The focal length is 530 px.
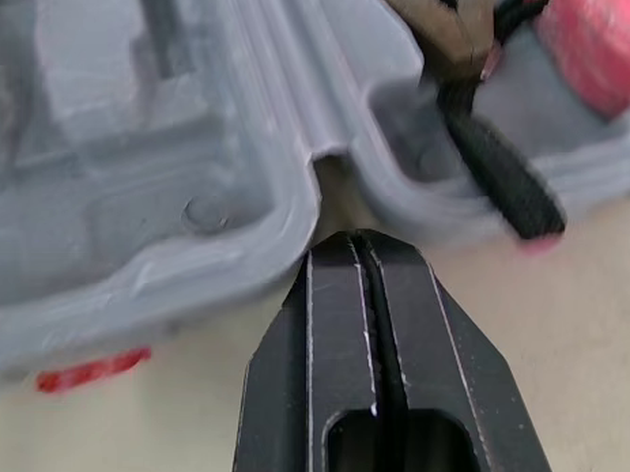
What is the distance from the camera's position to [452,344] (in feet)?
0.215

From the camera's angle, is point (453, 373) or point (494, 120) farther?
point (494, 120)

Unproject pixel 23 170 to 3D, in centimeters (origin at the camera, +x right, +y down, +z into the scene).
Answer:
(-5.6, -1.3, 10.2)

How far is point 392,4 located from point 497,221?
0.053 m

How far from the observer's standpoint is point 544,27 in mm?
113

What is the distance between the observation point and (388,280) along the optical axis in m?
0.078

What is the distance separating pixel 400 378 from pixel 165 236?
0.054 meters

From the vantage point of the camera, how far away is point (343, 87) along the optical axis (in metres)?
0.095

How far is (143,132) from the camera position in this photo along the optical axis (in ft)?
0.329

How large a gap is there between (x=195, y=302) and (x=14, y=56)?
0.248 feet

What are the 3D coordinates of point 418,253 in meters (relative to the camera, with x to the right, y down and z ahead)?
(0.017, 0.003, 0.087)

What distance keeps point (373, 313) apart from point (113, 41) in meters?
0.075

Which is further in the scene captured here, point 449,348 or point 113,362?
point 113,362

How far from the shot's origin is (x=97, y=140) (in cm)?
9.9

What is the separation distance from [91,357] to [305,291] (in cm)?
3.5

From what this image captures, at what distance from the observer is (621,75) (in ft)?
0.335

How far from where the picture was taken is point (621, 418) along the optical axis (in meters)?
0.094

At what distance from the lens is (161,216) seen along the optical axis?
0.098 metres

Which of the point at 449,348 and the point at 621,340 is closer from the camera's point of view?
the point at 449,348

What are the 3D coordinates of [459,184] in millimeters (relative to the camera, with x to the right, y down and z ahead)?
(24, -9, 90)

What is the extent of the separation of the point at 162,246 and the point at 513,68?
0.268 feet
